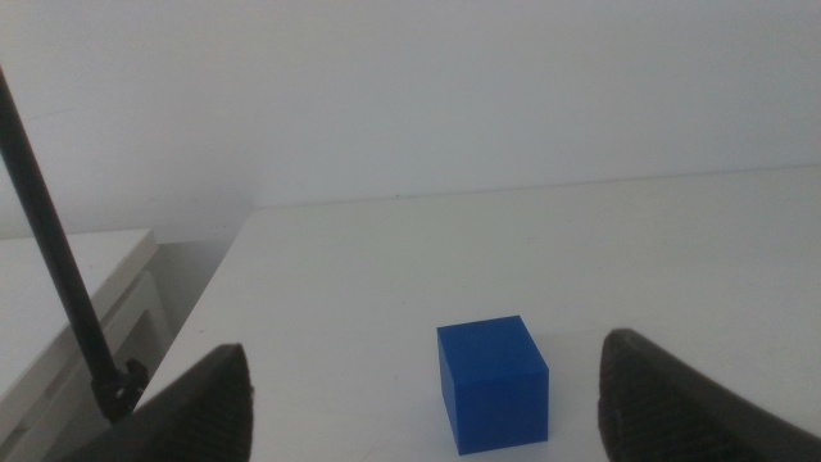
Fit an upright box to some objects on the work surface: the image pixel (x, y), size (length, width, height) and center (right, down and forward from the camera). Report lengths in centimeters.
blue cube: [494, 377], [5.2, 4.4, 5.6], [4.4, 8.9, 32.1] cm

